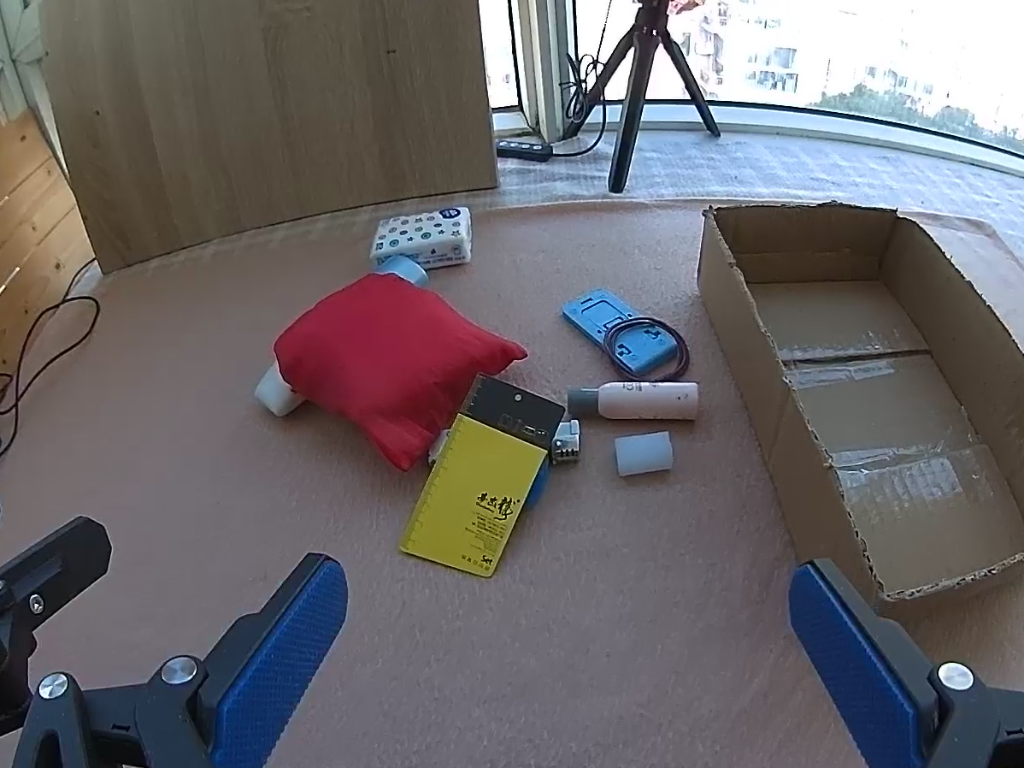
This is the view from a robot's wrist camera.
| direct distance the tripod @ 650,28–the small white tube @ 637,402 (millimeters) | 368 |
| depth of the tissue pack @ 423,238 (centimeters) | 36.8 |
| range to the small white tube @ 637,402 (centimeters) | 27.7 |
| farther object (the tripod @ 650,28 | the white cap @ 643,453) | tripod |
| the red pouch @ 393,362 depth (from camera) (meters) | 0.263 |
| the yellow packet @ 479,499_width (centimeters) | 5.1 |
